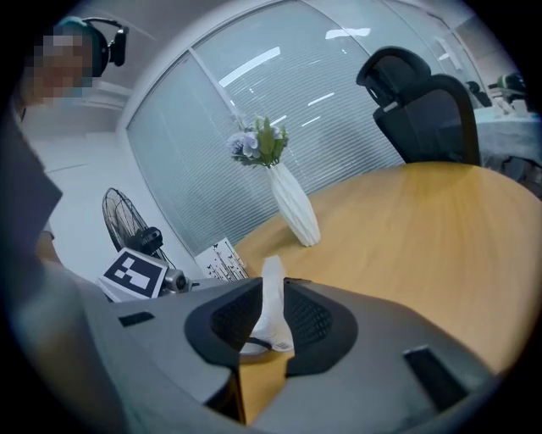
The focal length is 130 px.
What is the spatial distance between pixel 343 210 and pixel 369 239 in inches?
7.11

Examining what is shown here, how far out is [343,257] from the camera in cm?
21.6

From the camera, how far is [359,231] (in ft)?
0.821

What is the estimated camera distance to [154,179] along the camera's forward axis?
0.942 meters

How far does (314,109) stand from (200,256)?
2.990 feet

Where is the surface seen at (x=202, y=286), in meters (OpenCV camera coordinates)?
(-0.098, 0.103, 0.158)

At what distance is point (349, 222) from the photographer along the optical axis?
0.997 feet

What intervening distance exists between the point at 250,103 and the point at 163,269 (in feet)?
3.069

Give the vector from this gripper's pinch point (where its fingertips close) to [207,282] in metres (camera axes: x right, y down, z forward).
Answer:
(-0.087, 0.049, 0.060)

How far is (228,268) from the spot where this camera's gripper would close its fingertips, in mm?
193

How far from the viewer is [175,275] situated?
0.123m

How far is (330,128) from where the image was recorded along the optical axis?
0.644 meters

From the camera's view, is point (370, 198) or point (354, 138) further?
point (354, 138)

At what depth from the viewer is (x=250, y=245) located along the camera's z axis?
540mm

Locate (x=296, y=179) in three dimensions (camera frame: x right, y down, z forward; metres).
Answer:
(0.163, -0.220, 0.778)

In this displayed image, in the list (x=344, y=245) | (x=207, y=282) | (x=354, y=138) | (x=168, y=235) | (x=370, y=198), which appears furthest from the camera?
(x=168, y=235)

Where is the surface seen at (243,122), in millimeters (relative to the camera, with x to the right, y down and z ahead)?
(-59, -198, 238)

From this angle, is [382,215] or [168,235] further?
[168,235]

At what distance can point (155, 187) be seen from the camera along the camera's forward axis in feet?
3.183

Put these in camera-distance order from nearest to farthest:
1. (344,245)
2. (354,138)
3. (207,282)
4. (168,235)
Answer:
(207,282) < (344,245) < (354,138) < (168,235)

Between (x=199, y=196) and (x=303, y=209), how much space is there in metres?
0.912

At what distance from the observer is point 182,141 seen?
0.797 meters

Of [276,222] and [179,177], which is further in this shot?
[179,177]

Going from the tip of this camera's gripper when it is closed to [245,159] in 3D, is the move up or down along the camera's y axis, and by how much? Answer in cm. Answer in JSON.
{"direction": "up", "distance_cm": 17.0}

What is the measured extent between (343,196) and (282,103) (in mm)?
658

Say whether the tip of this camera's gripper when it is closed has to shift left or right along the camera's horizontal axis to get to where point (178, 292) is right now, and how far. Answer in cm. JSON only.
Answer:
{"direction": "left", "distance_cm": 10.3}

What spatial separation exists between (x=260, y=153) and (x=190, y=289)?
25.9cm
